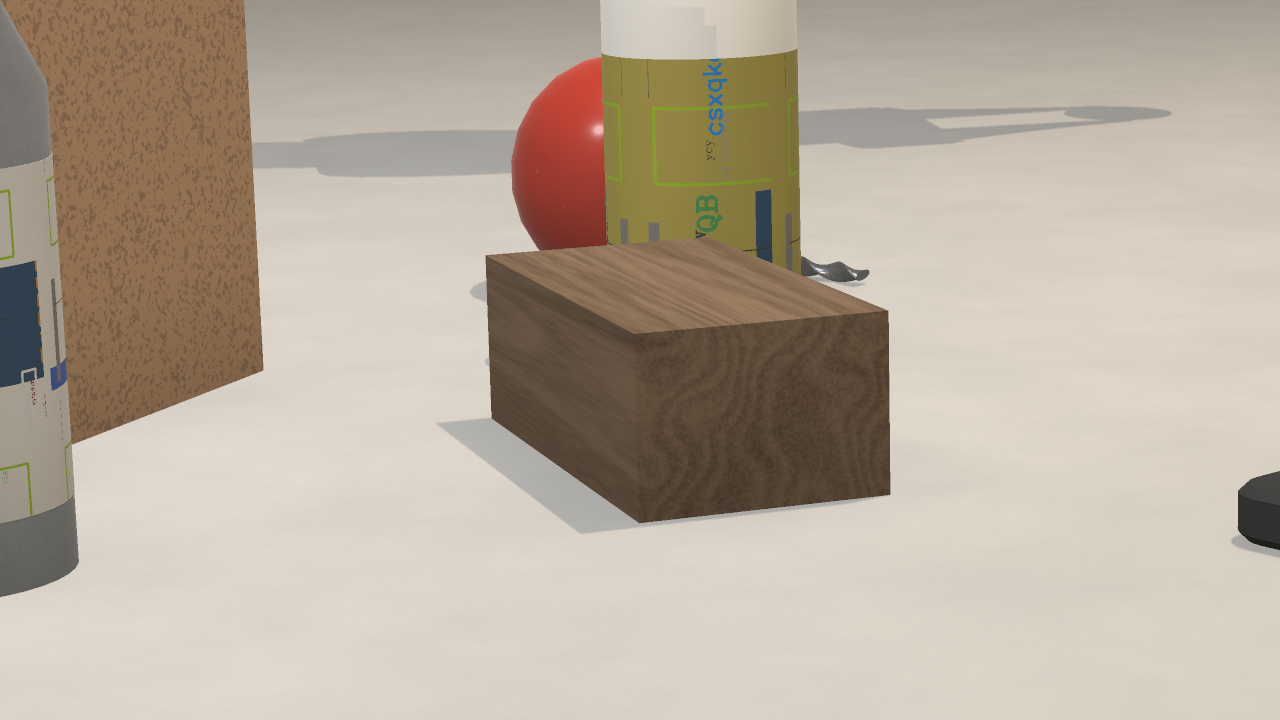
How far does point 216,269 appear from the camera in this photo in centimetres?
78.2

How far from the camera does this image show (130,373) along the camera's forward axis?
2.450ft

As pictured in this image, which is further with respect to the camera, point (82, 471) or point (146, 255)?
point (146, 255)

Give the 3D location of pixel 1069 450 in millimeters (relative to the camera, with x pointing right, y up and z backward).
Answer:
(100, -21, -691)

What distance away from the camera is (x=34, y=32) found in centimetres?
70.1

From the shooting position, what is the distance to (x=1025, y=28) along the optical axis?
1.729 m

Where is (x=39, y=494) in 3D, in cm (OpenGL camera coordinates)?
(-12.1, -2.7, -59.6)

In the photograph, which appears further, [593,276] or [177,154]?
[177,154]

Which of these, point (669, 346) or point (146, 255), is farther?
point (146, 255)

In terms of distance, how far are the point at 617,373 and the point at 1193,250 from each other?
1.211 ft

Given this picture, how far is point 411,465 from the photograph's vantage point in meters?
0.694

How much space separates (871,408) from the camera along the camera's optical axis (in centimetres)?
64.9

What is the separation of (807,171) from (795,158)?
1.213 feet

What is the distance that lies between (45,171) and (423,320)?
0.287 m

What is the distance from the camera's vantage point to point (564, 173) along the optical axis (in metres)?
0.877

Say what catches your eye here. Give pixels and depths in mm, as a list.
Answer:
- block (690, 377): 633 mm

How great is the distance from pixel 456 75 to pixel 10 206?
0.980m

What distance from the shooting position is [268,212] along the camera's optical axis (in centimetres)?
109.4
